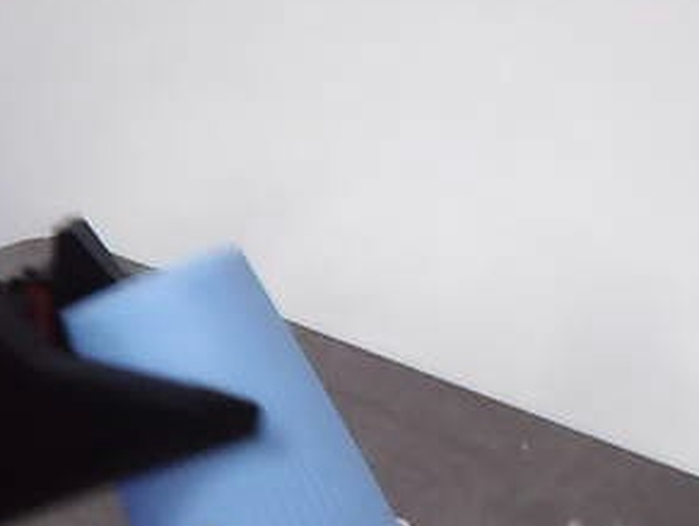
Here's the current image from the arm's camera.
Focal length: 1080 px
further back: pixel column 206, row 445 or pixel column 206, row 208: pixel column 206, row 208
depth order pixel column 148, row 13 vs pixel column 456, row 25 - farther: pixel column 148, row 13
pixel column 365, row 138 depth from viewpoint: 98.0 centimeters
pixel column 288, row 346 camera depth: 35.5 centimeters
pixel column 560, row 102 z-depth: 86.8 centimeters
